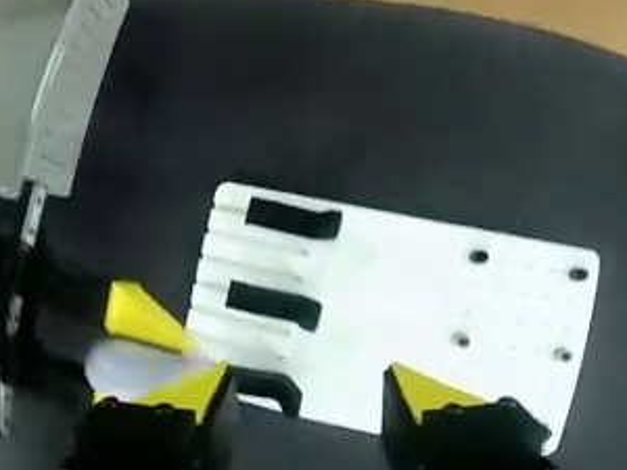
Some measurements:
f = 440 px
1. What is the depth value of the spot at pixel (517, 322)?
28.7 centimetres
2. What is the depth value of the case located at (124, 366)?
15.7 centimetres
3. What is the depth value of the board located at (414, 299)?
30.1 centimetres
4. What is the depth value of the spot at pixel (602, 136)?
29.6 centimetres
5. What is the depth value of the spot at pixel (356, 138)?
32.7 centimetres
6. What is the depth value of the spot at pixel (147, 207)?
34.8 centimetres
